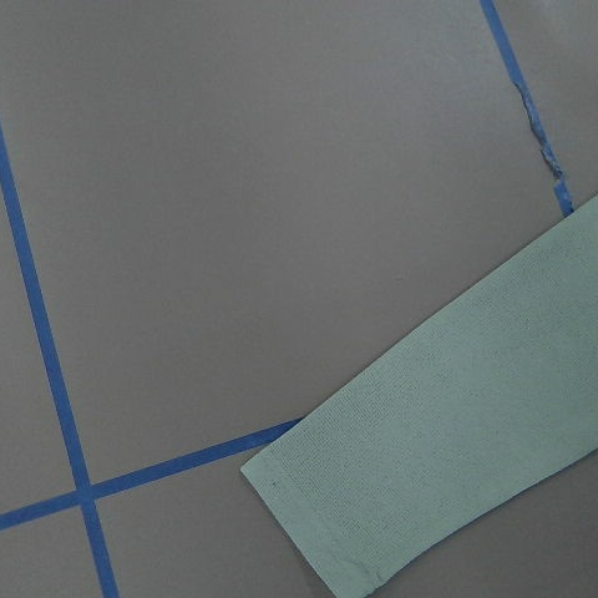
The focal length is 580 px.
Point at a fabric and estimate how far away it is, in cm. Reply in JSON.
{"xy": [573, 341], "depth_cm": 43.2}
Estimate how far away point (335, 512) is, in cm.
40.6
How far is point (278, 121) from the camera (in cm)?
44.9
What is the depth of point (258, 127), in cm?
44.7
